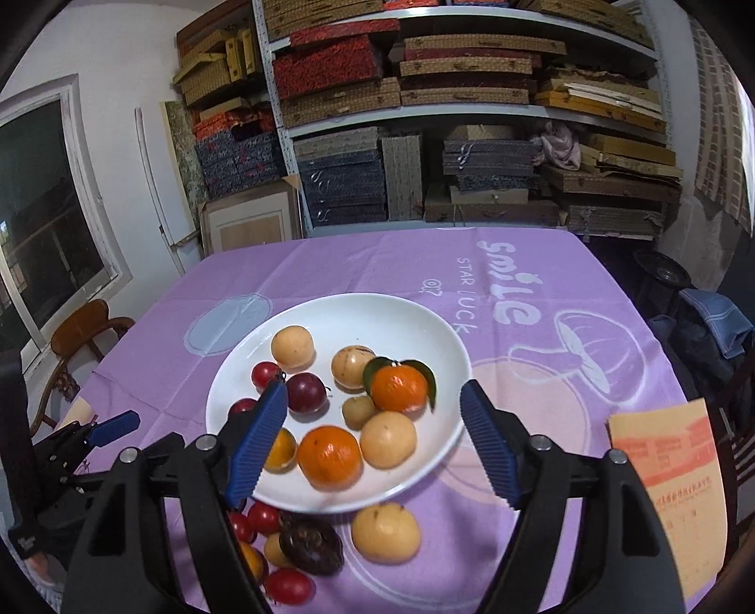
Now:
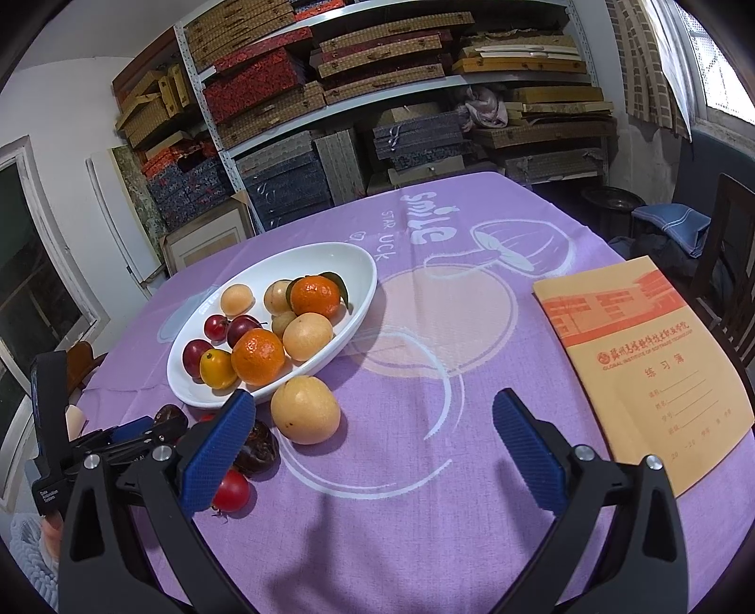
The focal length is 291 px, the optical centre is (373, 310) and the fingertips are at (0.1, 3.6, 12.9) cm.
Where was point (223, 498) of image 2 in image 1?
[282, 594]
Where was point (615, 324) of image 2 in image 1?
[661, 475]
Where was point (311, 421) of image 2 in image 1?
[393, 549]
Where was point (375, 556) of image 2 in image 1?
out of view
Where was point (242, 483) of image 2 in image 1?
[303, 582]
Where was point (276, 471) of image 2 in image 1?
[339, 571]
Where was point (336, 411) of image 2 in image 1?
[418, 538]
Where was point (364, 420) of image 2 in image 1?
[437, 539]
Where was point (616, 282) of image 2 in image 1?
[673, 426]
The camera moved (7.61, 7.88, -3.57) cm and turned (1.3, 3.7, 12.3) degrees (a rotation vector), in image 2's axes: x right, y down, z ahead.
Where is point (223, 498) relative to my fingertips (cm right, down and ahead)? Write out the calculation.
In image 1: (282, 594)
Lens distortion: too large to triangulate
Depth ~ 14.0 cm
Right of the camera ~ -9.7 cm
Down from the camera ~ 12.2 cm
Offset = (right, down, depth) - fingertips = (-9.7, 12.2, 14.0) - (0.1, 3.6, 12.9) = (-9.8, 8.6, 1.1) cm
Between the fingers? no
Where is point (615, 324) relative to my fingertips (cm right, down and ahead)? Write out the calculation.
In image 1: (661, 475)
Lens distortion: too large to triangulate
Depth ~ 17.0 cm
Right of the camera ~ 19.2 cm
Down from the camera ~ 1.1 cm
Offset = (right, down, depth) - fingertips = (19.2, 1.1, 17.0) - (0.1, 3.6, 12.9) = (19.1, -2.5, 4.1) cm
Between the fingers? no
